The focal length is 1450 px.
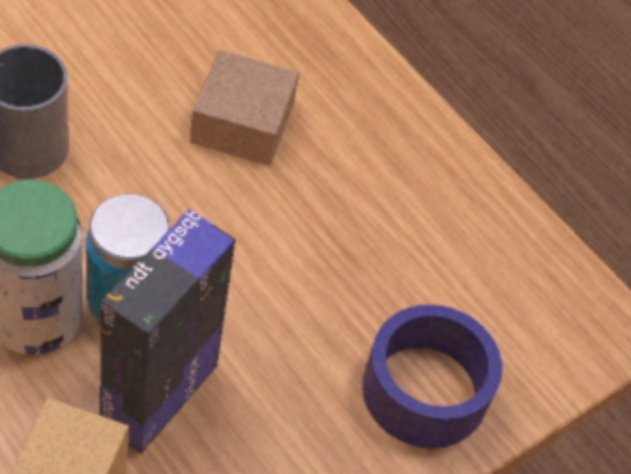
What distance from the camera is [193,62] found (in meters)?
1.269

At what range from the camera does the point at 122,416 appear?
1021 mm

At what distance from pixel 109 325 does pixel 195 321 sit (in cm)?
7.1

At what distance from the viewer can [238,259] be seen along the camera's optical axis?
3.794 feet

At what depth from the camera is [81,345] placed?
1093 mm

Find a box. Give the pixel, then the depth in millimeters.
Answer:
[163, 328], 930 millimeters

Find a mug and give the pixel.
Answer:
(23,130)

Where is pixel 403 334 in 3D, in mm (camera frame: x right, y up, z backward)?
(66, -73, -1103)

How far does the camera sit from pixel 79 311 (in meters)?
1.078

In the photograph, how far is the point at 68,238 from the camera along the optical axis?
98.8cm

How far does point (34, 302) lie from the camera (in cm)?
101.7

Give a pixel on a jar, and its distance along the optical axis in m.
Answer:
(32, 266), 0.985 m

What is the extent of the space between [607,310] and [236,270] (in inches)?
11.62

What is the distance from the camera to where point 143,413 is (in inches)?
39.21

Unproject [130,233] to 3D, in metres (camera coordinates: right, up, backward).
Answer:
(-0.133, 0.003, -1.038)
